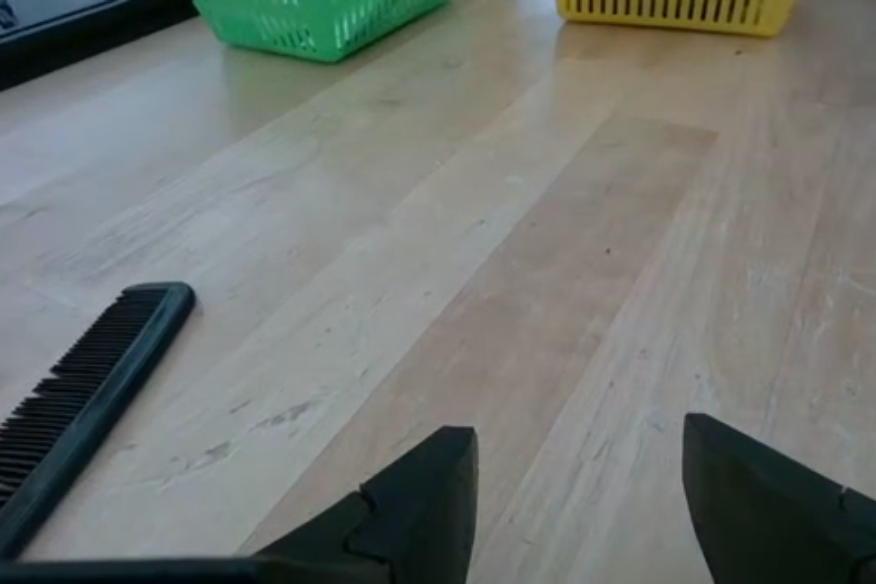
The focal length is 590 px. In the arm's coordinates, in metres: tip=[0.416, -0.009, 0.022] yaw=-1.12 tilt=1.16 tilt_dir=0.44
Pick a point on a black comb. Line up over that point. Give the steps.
Black comb: at (22, 468)
Going straight down, the gripper lands at: (565, 515)
Gap right in the image ≈ -0.129 m
Gap up in the image ≈ 0.012 m
Image right, in the arm's axes = (cos(yaw), sin(yaw)) = (cos(-1.12), sin(-1.12)) = (0.436, -0.900)
Image up, in the arm's axes = (-sin(yaw), cos(yaw)) = (0.900, 0.436)
Move = gap right * image right + gap up * image up = -0.129 * (0.436, -0.900) + 0.012 * (0.900, 0.436) = (-0.045, 0.121) m
Target = tip + move = (0.416, -0.009) + (-0.045, 0.121) = (0.371, 0.112) m
Distance to move = sqrt((-0.045)^2 + 0.121^2) = 0.129 m
Lined up to begin with (within 0.02 m)? 0.129 >= 0.02, so no
